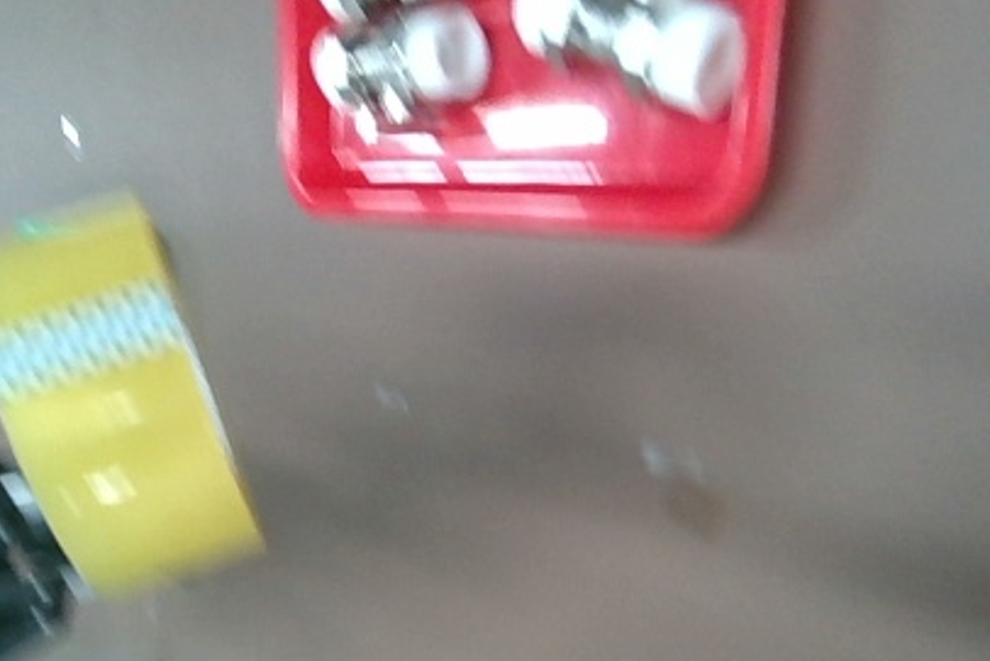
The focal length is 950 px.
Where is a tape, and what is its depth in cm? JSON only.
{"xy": [103, 396], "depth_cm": 27.3}
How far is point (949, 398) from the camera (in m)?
0.375
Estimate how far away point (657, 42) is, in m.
0.388
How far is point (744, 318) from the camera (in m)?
0.432
